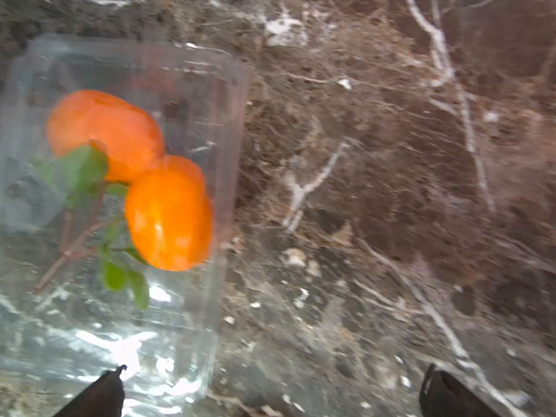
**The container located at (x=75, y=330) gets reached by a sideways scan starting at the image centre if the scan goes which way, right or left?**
Left

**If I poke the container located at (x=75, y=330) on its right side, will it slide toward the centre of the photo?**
No

